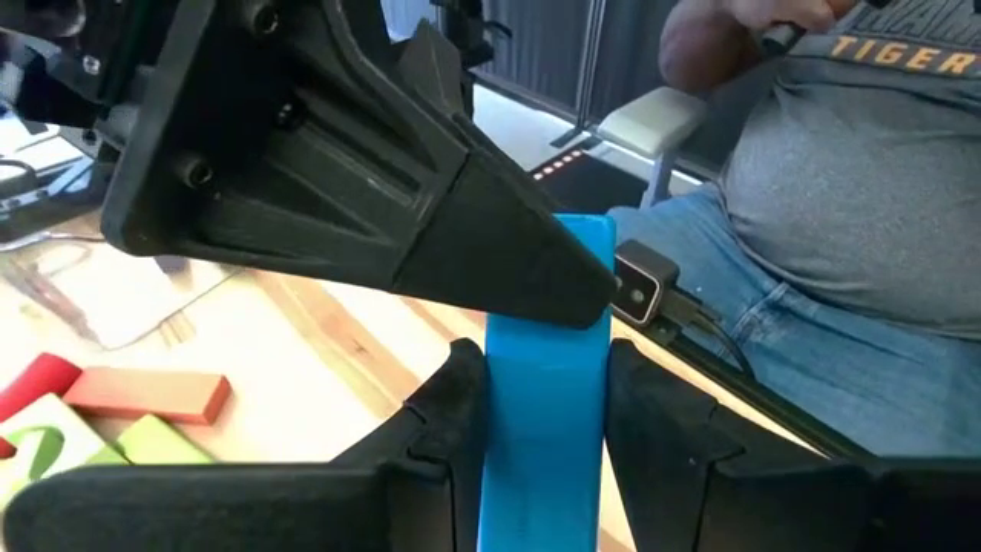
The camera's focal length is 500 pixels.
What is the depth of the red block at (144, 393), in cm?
30.4
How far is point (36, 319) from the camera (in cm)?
36.3
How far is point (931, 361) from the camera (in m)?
0.54
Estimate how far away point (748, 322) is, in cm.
58.3
